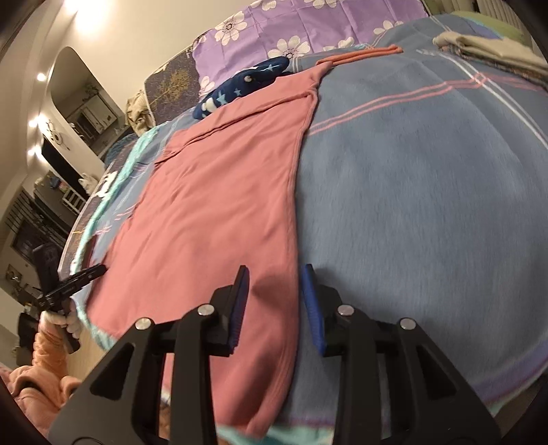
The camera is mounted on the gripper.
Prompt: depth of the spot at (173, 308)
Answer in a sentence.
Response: The spot at (173, 308) has a depth from the camera of 15.9 cm.

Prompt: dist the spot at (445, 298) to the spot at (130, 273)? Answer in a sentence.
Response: As the crow flies, the spot at (445, 298) to the spot at (130, 273) is 32.3 cm.

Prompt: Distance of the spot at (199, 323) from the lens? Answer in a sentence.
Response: From the lens, the spot at (199, 323) is about 6.9 cm away.

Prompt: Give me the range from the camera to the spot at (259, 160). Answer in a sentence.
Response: The picture puts the spot at (259, 160) at a depth of 23.0 cm.

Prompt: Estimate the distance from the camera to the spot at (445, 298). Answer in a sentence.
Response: Looking through the camera, the spot at (445, 298) is about 8.1 cm away.

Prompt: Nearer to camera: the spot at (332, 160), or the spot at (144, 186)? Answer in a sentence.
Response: From the camera's viewpoint, the closer of the spot at (332, 160) and the spot at (144, 186) is the spot at (332, 160).

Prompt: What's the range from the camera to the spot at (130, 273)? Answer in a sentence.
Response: In this image, the depth of the spot at (130, 273) is roughly 22.8 cm.

